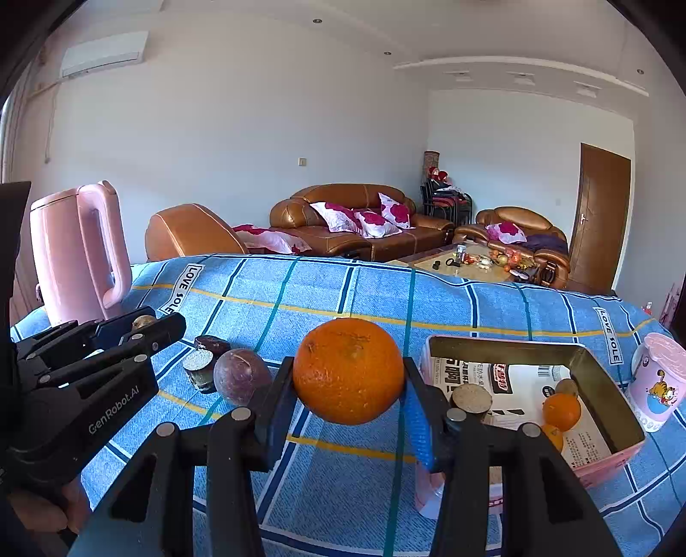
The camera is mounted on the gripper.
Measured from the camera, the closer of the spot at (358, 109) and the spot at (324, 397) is the spot at (324, 397).
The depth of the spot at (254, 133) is 200 centimetres.
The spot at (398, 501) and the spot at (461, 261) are 171 centimetres apart.
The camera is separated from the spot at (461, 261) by 163 centimetres.
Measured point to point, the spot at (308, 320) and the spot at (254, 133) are 243 centimetres apart.
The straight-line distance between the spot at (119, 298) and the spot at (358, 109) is 339 centimetres.
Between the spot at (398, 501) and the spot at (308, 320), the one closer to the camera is the spot at (398, 501).
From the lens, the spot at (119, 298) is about 26 centimetres away.
